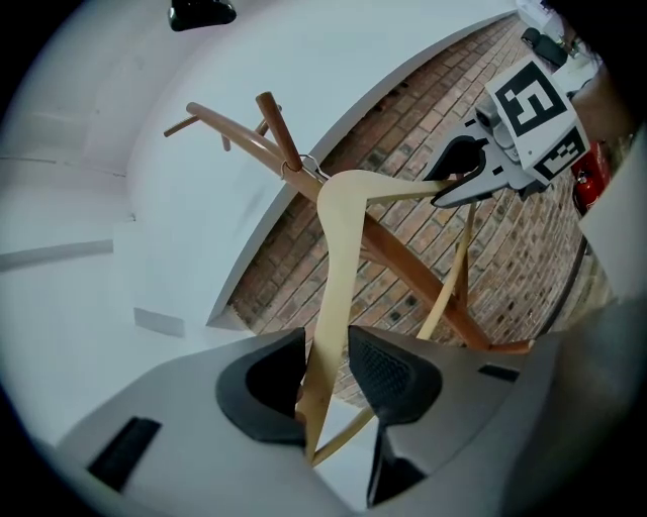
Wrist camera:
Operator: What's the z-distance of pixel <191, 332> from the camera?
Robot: roughly 43.5 centimetres
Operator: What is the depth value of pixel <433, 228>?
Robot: roughly 41.1 centimetres
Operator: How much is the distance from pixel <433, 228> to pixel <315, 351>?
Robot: roughly 49.3 centimetres
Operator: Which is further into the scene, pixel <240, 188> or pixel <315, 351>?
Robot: pixel <240, 188>
